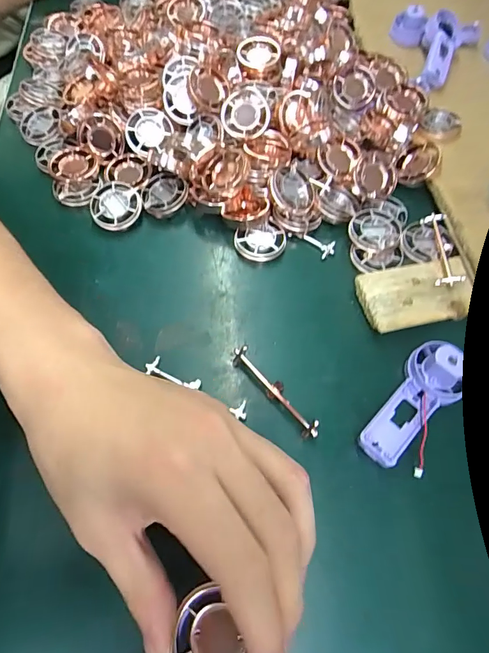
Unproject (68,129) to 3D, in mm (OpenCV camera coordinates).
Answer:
(-153, -171, 360)

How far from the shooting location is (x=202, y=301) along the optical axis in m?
0.30

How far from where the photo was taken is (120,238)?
1.099 ft

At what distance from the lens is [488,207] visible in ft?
1.08

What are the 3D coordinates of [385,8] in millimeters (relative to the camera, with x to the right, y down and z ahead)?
(162, -365, 477)

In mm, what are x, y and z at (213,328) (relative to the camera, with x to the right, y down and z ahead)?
(-22, 2, 291)

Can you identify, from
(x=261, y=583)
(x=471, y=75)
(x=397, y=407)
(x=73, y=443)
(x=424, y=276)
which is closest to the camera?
(x=261, y=583)

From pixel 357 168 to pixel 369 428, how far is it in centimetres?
20.9

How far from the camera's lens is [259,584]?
140 mm

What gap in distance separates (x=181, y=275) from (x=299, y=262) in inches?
3.62

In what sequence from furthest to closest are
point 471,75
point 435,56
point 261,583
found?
point 471,75 > point 435,56 > point 261,583

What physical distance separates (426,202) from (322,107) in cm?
12.2

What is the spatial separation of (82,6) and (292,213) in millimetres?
363

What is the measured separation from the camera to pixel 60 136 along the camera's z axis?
0.36 meters

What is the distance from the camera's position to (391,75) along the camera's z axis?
398mm

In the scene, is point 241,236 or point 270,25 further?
point 270,25

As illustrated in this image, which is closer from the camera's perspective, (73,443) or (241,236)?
(73,443)

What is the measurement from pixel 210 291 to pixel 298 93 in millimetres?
195

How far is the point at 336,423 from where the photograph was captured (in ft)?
0.86

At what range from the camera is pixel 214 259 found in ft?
1.05

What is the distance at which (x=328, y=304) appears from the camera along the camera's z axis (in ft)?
1.00

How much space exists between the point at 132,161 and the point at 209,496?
0.30m
